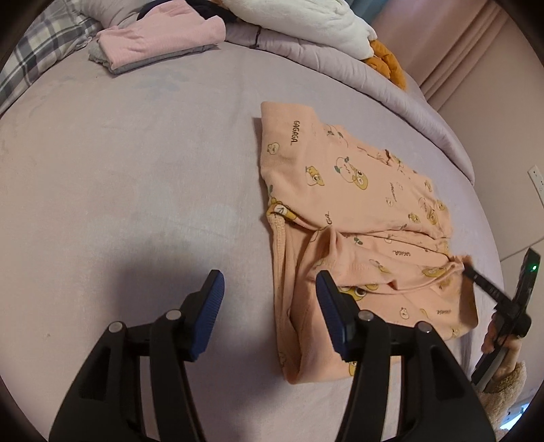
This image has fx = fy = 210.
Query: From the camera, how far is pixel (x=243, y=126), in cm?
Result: 21.9
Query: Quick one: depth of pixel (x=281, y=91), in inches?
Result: 11.8
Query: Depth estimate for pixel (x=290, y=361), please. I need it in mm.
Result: 118
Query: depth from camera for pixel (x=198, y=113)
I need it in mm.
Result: 207
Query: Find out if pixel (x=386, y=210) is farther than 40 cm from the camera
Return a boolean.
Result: false
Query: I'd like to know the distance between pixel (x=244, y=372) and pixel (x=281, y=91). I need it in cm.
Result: 37.0
